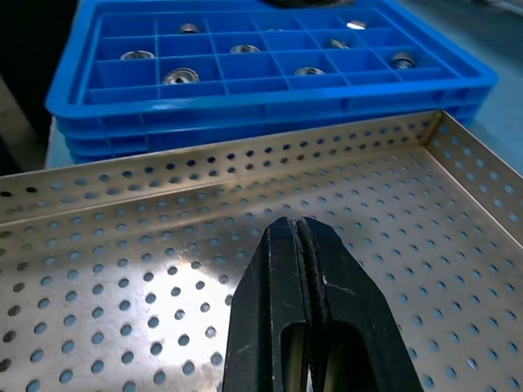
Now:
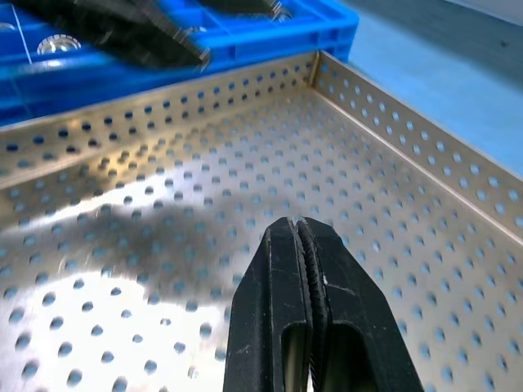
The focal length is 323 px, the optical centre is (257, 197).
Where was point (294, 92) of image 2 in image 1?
[403, 149]
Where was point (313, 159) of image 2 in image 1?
[411, 234]
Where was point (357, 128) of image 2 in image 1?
[470, 204]
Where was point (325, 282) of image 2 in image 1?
on the gripper
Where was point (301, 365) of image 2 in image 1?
on the gripper
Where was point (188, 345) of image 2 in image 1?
out of view
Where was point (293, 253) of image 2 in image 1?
on the gripper
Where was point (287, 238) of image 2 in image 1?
on the gripper
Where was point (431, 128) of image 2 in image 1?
out of view
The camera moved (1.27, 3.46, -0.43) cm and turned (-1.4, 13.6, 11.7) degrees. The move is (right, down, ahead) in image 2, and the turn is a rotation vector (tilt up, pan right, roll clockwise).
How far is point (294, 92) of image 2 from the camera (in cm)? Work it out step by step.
Same point in image 1: (403, 149)
Lens distortion: small
Corrected for the turn = (403, 149) rotated by (1.4, -13.6, -11.7) degrees = (307, 125)
Shift in y = 125 − 92 = 33 px
Pixels from centre = 125 − 197 = -72 px
Depth = (focal length × move down − pixels from centre × move ahead) / shift = (323 × 3.46 − (-72) × (-0.43)) / 33 = (1117.58 − 30.96) / 33 = 1086.62 / 33 = 32.9 cm
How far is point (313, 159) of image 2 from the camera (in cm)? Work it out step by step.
Same point in image 1: (411, 234)
Lens distortion: small
Corrected for the turn = (411, 234) rotated by (1.4, -13.6, -11.7) degrees = (328, 201)
Shift in y = 201 − 159 = 42 px
Pixels from centre = 201 − 197 = 4 px
Depth = (focal length × move down − pixels from centre × move ahead) / shift = (323 × 3.46 − 4 × (-0.43)) / 42 = (1117.58 − (-1.72)) / 42 = 1119.3 / 42 = 26.6 cm
